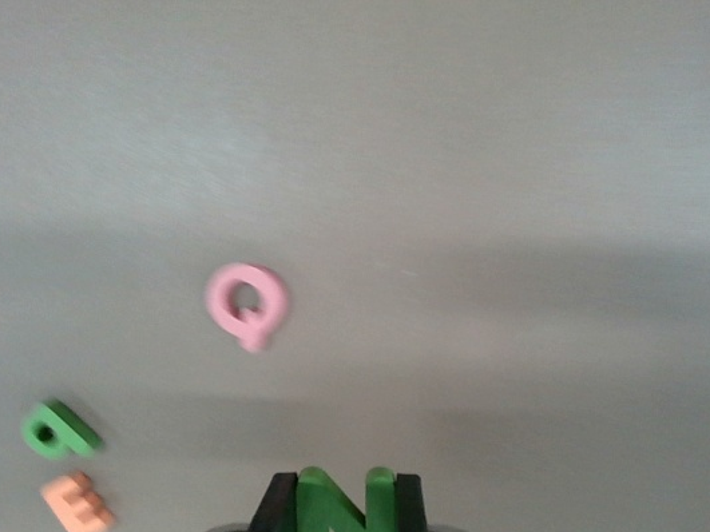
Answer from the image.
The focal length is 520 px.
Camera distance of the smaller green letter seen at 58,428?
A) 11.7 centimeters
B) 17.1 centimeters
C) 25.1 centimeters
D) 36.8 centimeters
C
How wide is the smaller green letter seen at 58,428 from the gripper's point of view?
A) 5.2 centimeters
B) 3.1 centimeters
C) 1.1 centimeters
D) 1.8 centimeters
B
